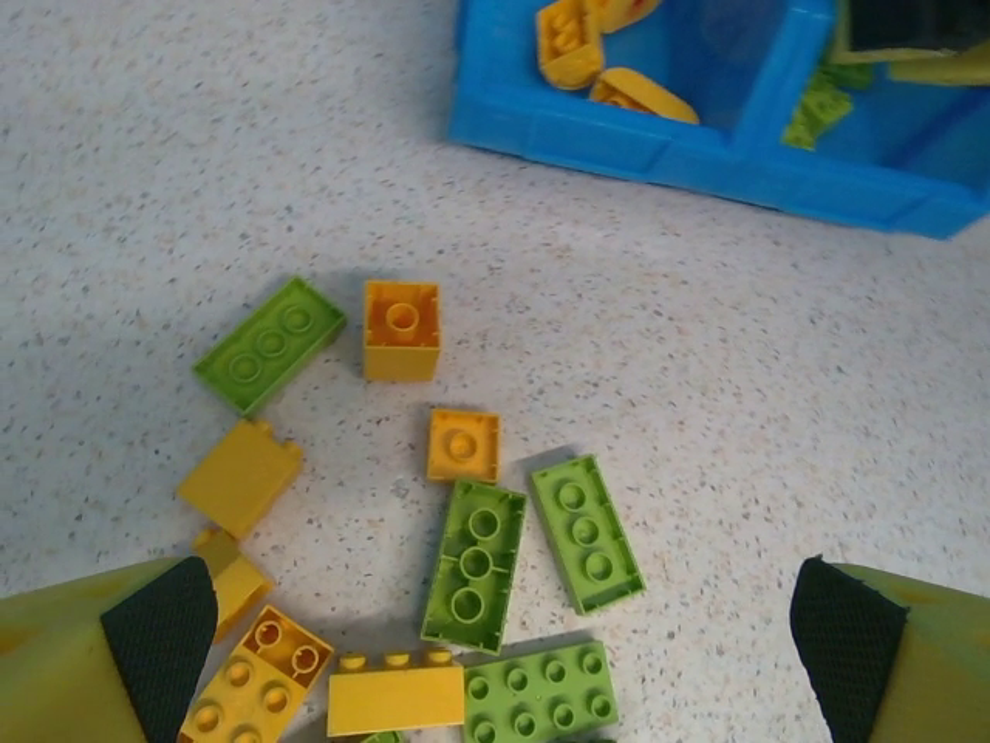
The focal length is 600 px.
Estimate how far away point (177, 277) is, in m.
0.282
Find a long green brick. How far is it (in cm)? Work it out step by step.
Position in the image: (483, 533)
Opposite edges: (459, 645), (492, 487)
Size in pixels = sqrt((492 - 459)**2 + (645 - 487)**2) = 161 px
Actual size ~ 6.3 cm
Distance from the camera = focal length * actual size / size in pixels = 600 * 6.3 / 161 = 23.5 cm
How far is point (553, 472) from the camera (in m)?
0.276
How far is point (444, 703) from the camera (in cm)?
21.3
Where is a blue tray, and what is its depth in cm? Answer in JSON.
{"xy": [737, 81], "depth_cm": 30.6}
